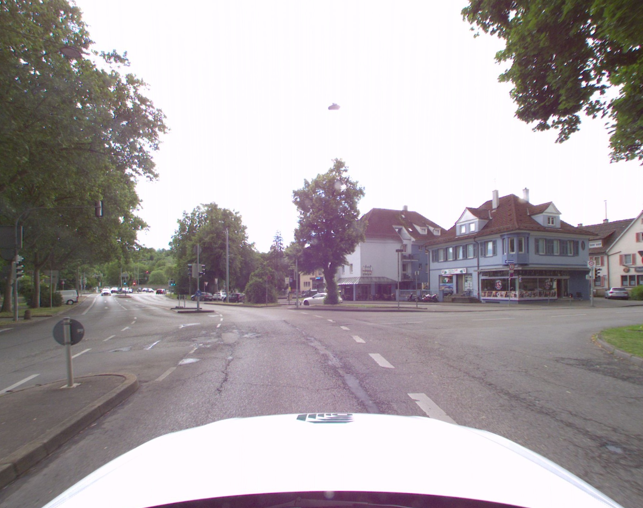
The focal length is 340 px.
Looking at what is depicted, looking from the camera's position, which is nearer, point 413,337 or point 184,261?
point 413,337

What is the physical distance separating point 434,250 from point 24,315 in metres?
41.3

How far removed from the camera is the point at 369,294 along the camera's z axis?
170 feet

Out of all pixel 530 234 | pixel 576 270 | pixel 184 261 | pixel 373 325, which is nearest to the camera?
pixel 373 325

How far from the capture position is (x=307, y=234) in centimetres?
3161

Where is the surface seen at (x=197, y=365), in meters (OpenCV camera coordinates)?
(-2.57, 2.29, 6.92)

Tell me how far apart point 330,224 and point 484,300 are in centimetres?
2011

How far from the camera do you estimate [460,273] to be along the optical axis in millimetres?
40660

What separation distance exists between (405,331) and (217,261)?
5664cm

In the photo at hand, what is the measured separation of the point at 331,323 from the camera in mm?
14950

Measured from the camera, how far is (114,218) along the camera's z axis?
91.3 ft

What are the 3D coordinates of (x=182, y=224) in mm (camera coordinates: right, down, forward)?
(-30822, -6244, 76681)

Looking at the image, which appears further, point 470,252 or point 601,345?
point 470,252

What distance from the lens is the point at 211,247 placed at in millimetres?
65237

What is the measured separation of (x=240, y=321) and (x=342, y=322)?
4.96m

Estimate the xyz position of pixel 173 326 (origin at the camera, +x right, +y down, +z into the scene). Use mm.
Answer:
(-6565, 3196, 14861)

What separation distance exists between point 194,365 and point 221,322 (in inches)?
375

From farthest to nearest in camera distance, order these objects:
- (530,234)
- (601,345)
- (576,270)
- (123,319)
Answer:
(576,270)
(530,234)
(123,319)
(601,345)

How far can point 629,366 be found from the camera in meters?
6.71

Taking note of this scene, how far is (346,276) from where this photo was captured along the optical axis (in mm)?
51818

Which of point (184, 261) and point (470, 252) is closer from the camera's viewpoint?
point (470, 252)

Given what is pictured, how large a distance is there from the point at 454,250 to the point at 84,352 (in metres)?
39.4

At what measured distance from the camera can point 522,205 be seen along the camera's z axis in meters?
38.5
